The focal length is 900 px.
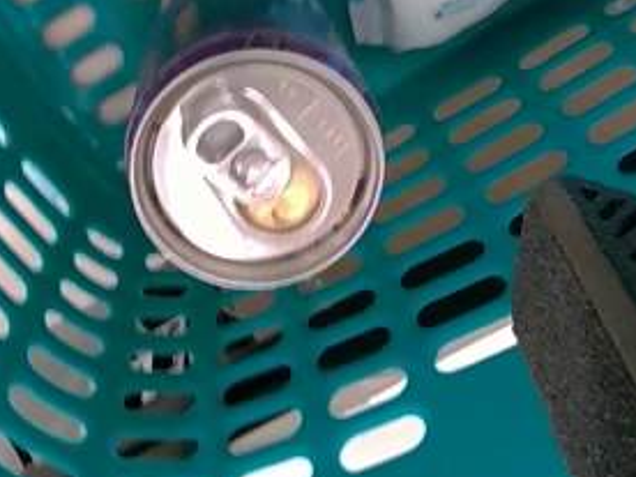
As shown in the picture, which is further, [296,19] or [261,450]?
[261,450]

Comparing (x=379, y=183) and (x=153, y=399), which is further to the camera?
(x=153, y=399)

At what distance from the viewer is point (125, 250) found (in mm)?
328

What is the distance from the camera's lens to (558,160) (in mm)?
266

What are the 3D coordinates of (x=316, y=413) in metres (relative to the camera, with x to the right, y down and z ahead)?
(-0.001, 0.044, 0.239)

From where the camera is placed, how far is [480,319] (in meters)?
0.235

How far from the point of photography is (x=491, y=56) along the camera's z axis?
32.1cm

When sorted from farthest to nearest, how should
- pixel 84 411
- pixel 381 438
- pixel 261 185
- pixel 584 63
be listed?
pixel 584 63 → pixel 84 411 → pixel 381 438 → pixel 261 185

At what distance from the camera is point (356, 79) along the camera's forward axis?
0.191 m

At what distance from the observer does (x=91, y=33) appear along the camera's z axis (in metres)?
0.321

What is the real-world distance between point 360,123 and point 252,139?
0.076 feet

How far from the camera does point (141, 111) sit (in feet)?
0.613

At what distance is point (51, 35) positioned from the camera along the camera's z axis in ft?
1.049

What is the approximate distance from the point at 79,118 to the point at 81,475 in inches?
5.72

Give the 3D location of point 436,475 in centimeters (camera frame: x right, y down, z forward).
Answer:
(2.6, 5.1, 20.7)

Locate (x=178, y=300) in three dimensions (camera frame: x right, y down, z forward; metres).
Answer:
(-0.048, 0.021, 0.307)

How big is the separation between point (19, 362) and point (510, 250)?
14.0 centimetres

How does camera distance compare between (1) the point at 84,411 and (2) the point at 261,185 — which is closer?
(2) the point at 261,185

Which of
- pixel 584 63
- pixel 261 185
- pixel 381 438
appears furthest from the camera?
pixel 584 63

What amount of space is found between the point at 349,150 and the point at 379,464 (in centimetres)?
7.5

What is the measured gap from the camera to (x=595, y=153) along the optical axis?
26.0cm

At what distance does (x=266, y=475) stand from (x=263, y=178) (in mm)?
83

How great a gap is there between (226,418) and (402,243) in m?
0.073
